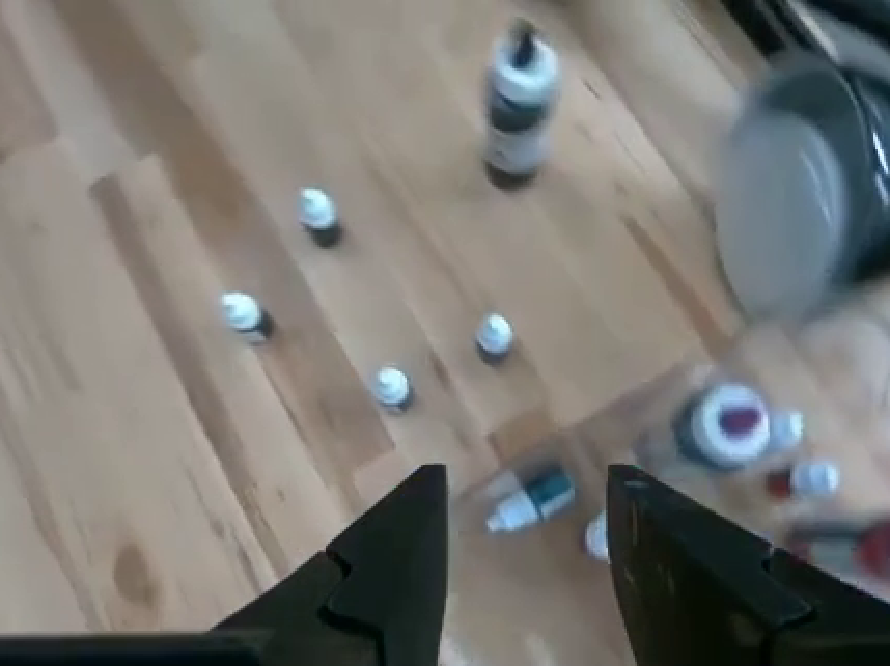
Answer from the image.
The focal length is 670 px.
Looking at this wrist camera image, in which direction, left or right, would the white ribbed cap at (x=239, y=303) have to be shifted to sit in line with the gripper?
Right
To narrow the gripper's gap from the small white-capped bottle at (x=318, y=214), is a move to the left or to the right needed?
Left
Up or down: which image direction moves the gripper away from the small white-capped bottle?
Down
